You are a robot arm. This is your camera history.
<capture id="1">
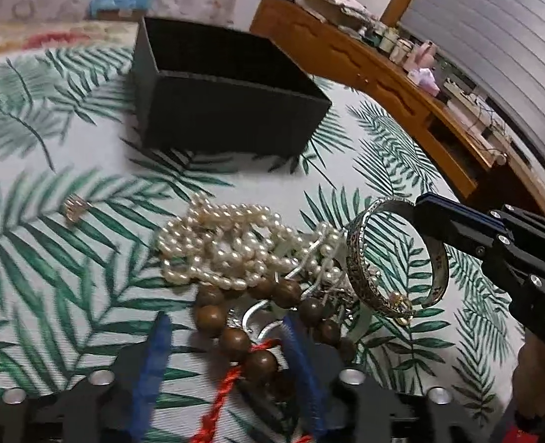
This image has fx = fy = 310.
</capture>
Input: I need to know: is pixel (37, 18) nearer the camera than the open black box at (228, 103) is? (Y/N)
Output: N.
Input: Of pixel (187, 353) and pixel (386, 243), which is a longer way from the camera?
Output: pixel (386, 243)
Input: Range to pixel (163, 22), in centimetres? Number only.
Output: 21.4
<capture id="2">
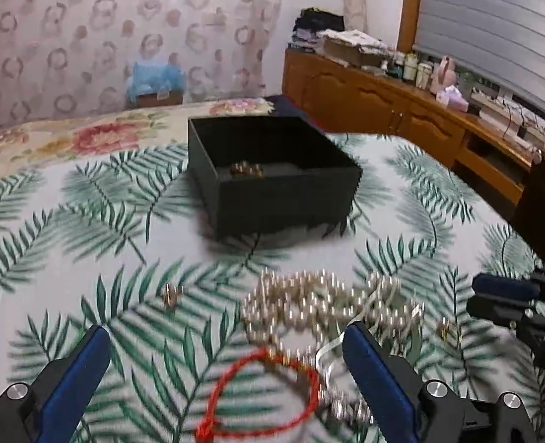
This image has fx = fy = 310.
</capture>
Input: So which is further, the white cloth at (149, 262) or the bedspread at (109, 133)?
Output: bedspread
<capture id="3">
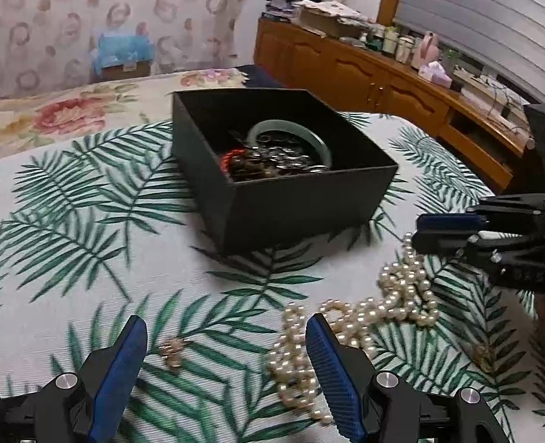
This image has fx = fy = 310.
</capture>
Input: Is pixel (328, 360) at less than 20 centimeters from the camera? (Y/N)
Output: Y.
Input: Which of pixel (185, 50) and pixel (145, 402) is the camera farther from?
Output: pixel (185, 50)
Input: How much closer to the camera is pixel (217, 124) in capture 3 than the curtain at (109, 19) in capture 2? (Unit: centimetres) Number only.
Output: 116.7
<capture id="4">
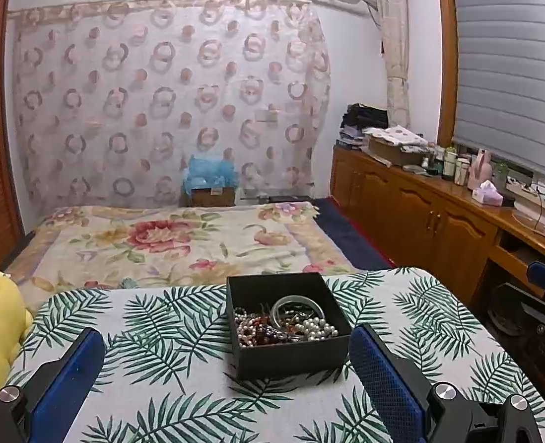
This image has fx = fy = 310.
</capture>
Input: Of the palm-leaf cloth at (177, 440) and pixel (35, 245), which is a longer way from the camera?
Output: pixel (35, 245)
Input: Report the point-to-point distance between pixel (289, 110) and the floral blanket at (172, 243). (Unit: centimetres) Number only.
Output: 145.2
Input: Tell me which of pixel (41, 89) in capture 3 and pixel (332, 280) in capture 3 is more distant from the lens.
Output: pixel (41, 89) in capture 3
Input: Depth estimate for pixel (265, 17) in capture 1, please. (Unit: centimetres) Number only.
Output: 186.6
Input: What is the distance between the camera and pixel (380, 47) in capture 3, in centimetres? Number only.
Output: 157.3
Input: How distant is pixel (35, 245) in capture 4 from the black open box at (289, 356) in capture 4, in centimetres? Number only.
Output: 113.6
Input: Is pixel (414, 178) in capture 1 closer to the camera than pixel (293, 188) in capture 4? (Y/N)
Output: Y.
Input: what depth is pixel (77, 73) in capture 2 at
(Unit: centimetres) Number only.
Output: 150.8
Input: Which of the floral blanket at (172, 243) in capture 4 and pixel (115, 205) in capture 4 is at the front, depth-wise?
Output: floral blanket at (172, 243) in capture 4
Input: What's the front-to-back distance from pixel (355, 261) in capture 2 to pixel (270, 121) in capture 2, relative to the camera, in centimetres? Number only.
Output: 8.1
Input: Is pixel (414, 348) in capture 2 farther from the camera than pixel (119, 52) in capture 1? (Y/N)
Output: N.
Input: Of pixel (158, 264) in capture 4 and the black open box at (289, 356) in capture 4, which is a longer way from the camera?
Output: pixel (158, 264) in capture 4
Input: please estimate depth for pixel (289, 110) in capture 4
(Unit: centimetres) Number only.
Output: 216.6
